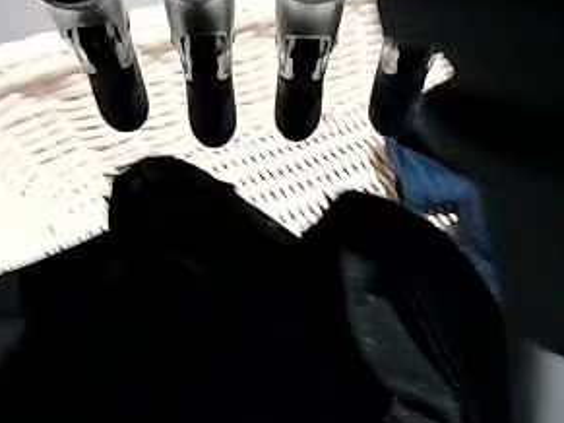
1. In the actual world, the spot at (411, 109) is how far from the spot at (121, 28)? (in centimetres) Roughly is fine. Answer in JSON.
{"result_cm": 8}
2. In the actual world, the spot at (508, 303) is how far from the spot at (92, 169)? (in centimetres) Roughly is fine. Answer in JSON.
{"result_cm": 26}
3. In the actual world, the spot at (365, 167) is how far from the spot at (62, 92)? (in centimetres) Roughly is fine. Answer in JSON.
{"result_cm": 16}
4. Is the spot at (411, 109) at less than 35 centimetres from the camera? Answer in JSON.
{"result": true}
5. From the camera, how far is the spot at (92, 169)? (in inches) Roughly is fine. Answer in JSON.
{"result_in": 12}
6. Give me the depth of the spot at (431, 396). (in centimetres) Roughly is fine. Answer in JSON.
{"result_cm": 18}
